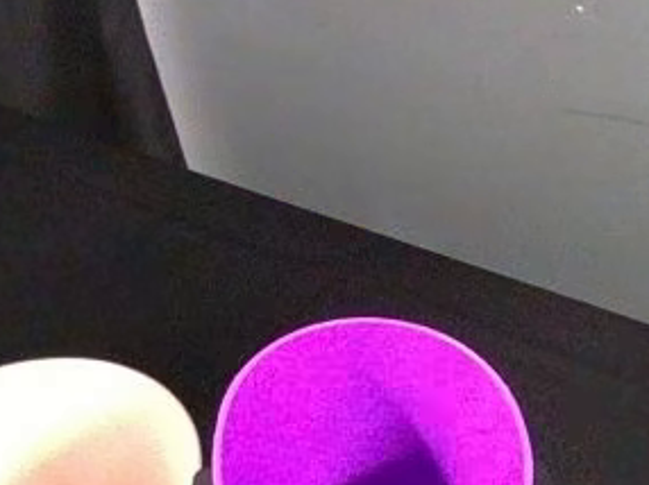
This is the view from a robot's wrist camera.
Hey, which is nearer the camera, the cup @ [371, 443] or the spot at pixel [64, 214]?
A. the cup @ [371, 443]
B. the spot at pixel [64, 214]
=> A
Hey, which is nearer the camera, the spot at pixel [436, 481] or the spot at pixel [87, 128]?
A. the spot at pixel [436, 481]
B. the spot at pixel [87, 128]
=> A
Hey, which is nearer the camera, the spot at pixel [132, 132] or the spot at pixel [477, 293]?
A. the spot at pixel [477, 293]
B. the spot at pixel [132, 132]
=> A
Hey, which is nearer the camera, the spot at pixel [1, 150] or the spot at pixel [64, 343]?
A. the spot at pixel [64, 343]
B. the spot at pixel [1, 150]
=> A
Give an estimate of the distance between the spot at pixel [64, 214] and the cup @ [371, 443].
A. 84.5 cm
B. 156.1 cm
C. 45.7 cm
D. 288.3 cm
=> C
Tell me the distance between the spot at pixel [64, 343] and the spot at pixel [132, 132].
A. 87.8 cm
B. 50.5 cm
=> B
